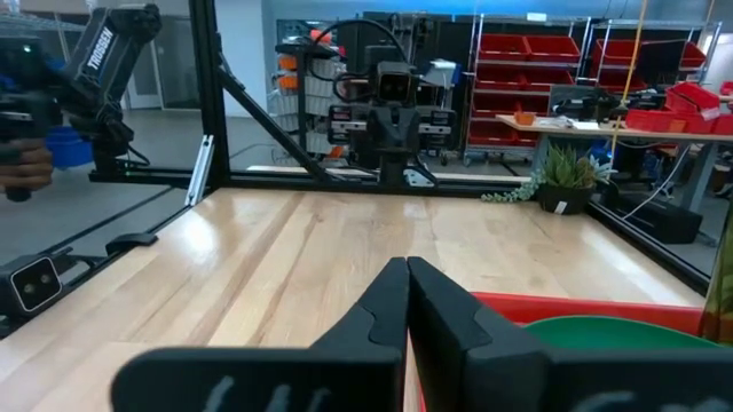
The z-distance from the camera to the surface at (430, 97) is 60.0 centimeters.
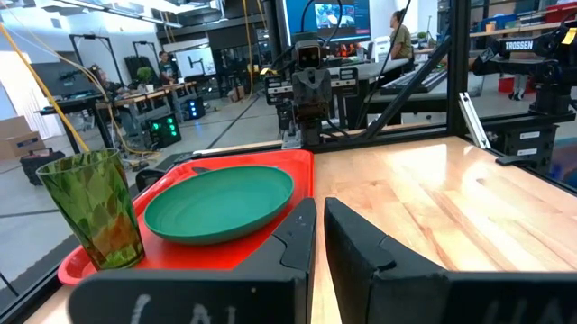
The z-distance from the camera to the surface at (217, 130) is 495.4 centimeters.
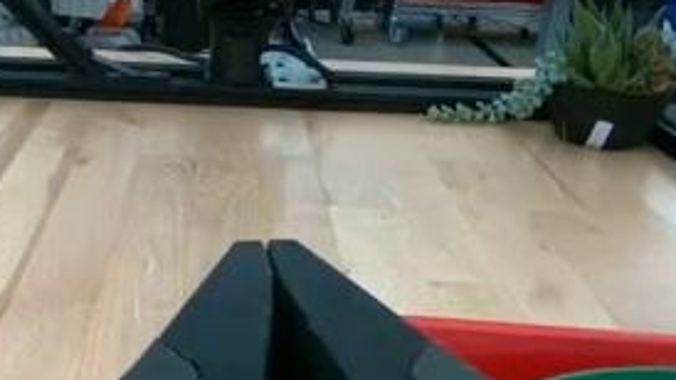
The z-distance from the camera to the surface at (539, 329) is 41.5 centimeters.
